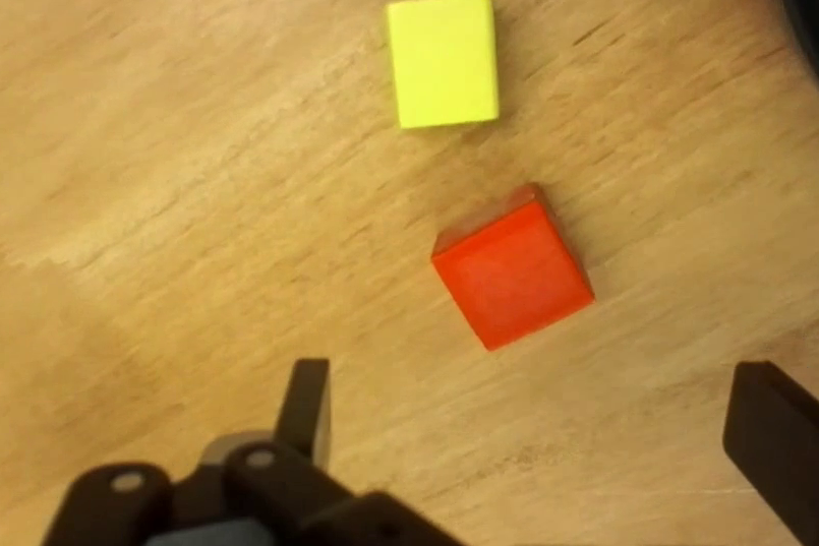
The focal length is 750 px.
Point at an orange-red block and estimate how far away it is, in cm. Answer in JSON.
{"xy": [515, 278], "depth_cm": 22.1}
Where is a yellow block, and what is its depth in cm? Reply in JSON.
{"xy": [444, 62], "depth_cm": 20.4}
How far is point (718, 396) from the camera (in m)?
0.256
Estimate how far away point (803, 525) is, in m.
0.133
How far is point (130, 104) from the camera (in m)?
0.250
